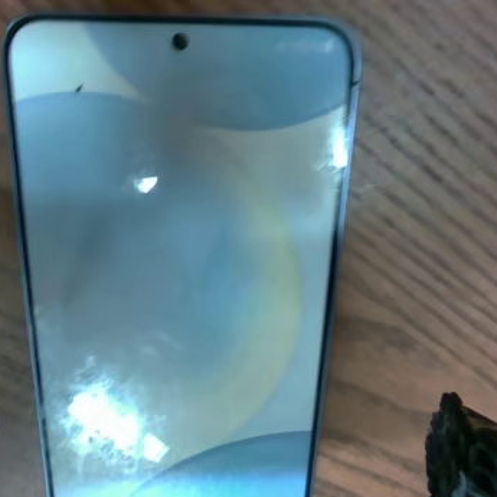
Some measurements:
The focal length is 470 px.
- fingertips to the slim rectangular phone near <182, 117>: left by 0.01 m, up by 0.05 m, forward by 0.04 m
